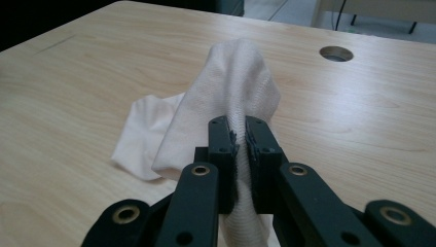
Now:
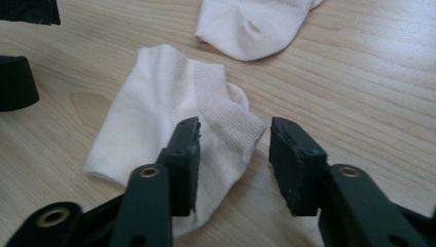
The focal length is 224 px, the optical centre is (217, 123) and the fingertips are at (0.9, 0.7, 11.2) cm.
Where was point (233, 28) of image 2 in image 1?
[140, 153]
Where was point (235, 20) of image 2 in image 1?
[142, 147]
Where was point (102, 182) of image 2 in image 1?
out of view
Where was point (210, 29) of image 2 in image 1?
[123, 154]
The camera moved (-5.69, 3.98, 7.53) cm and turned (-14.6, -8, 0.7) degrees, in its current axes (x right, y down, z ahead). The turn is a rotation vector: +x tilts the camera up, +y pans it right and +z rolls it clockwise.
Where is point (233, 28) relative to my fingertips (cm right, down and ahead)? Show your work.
Same point in image 1: (140, 153)
Lens distortion: small
With the camera's turn undone = (140, 153) rotated by (14.6, 8, -0.7) degrees = (174, 96)
Shift in y = 96 - 28 = 68 px
Pixels from centre = 96 - 123 = -27 px
Depth = (focal length * move down - pixels from centre * move ahead) / shift = (224 * 3.98 - (-27) * 7.53) / 68 = (891.52 - (-203.31)) / 68 = 1094.83 / 68 = 16.1 cm
Right of the camera = (x - centre x) * depth / focal length = (233 - 217) * 16.1 / 224 = 1.2 cm
Down from the camera = (y - centre y) * depth / focal length = (28 - 123) * 16.1 / 224 = -6.8 cm
From the fingertips = (right, down, depth) - fingertips = (1.2, -6.8, 16.1) - (0.9, 0.7, 11.2) = (0.3, -7.5, 4.9) cm
Is that point where the fingertips would close? no
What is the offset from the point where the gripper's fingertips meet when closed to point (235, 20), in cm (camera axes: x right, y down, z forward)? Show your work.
Same point in image 1: (142, 147)
Lens distortion: small
With the camera's turn undone = (142, 147) rotated by (14.6, 8, -0.7) degrees = (175, 90)
Shift in y = 90 - 20 = 70 px
Pixels from centre = 90 - 123 = -33 px
Depth = (focal length * move down - pixels from centre * move ahead) / shift = (224 * 3.98 - (-33) * 7.53) / 70 = (891.52 - (-248.49)) / 70 = 1140.01 / 70 = 16.3 cm
Right of the camera = (x - centre x) * depth / focal length = (235 - 217) * 16.3 / 224 = 1.3 cm
Down from the camera = (y - centre y) * depth / focal length = (20 - 123) * 16.3 / 224 = -7.5 cm
From the fingertips = (right, down, depth) - fingertips = (1.3, -7.5, 16.3) - (0.9, 0.7, 11.2) = (0.4, -8.2, 5.1) cm
Is that point where the fingertips would close? no
